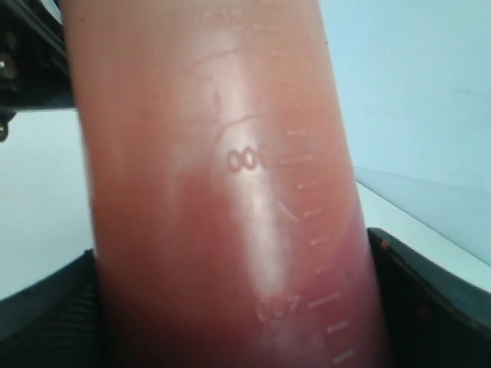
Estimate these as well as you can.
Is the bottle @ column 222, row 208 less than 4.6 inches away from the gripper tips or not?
yes

